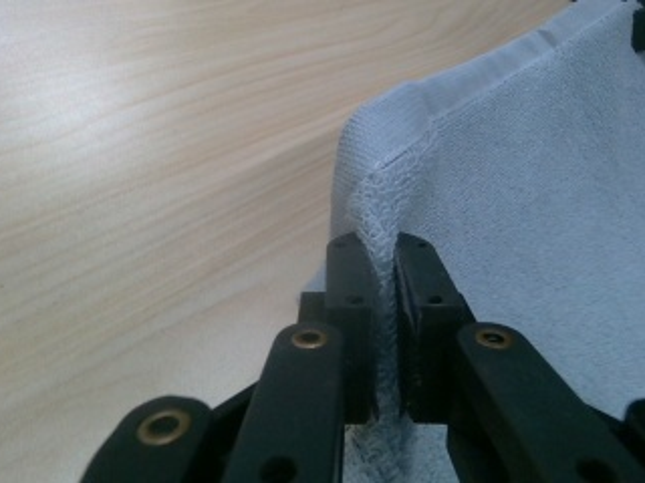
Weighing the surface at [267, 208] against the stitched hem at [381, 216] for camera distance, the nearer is the stitched hem at [381, 216].
